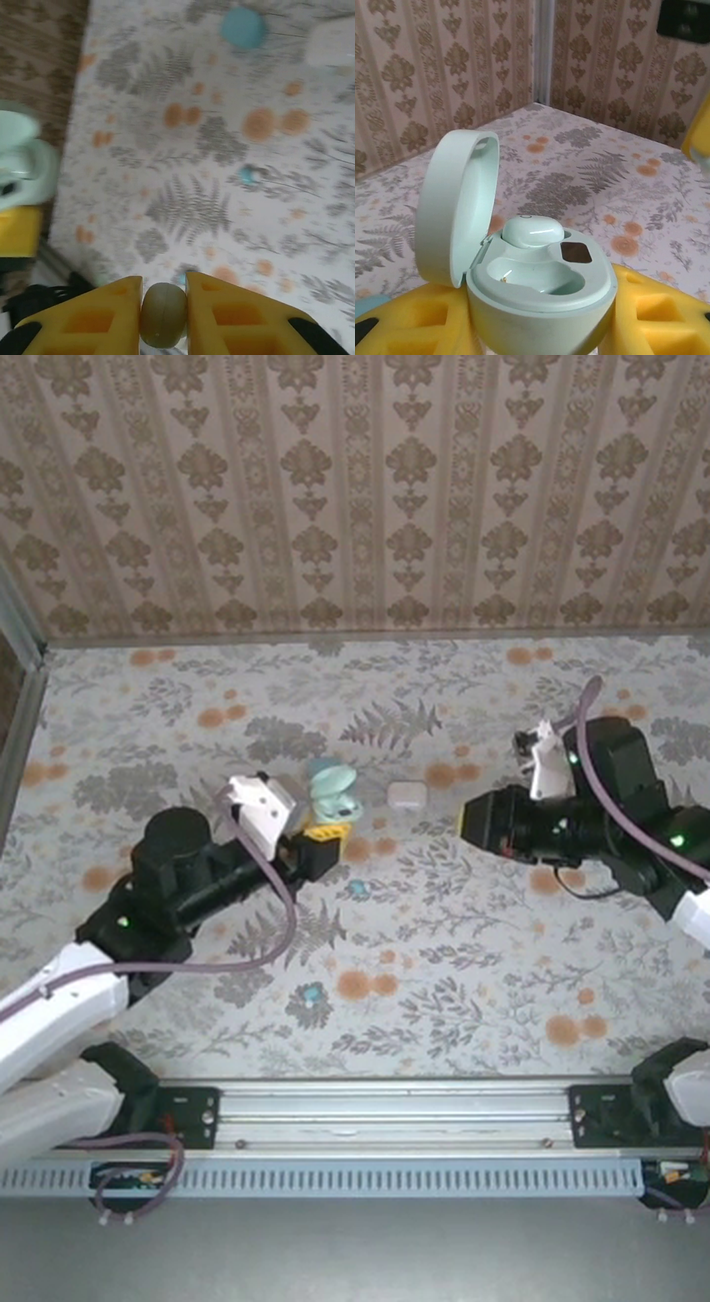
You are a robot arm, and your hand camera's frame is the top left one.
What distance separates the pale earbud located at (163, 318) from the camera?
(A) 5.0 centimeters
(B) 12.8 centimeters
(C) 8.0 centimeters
(C) 8.0 centimeters
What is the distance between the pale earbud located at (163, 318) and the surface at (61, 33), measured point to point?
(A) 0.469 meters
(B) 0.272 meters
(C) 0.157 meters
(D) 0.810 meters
(D) 0.810 meters
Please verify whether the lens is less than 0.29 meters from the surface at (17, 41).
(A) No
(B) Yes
(A) No
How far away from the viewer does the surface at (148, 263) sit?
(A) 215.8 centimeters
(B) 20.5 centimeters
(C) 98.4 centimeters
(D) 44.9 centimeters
(D) 44.9 centimeters
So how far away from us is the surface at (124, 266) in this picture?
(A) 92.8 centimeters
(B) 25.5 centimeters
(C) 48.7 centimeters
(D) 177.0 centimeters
(C) 48.7 centimeters
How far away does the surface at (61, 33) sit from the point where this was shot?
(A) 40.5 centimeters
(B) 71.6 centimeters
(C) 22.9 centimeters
(B) 71.6 centimeters
